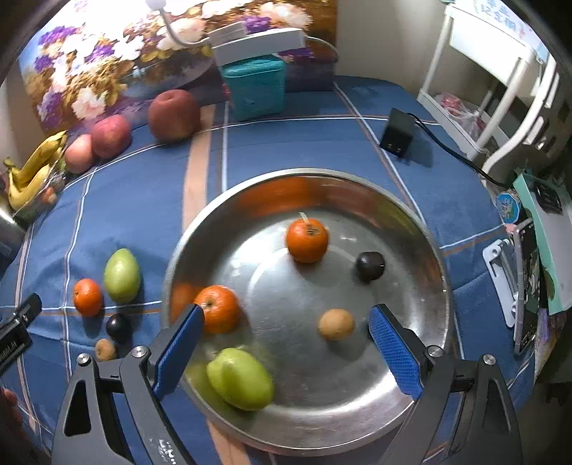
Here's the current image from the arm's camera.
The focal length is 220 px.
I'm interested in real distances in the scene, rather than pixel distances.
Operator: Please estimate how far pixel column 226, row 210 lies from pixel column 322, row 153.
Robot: Approx. 5.3 inches
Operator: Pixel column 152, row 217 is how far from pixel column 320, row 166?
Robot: Approx. 7.5 inches
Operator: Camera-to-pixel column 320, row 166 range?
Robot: Approx. 9.1 inches
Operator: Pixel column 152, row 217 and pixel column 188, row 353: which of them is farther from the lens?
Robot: Pixel column 152, row 217
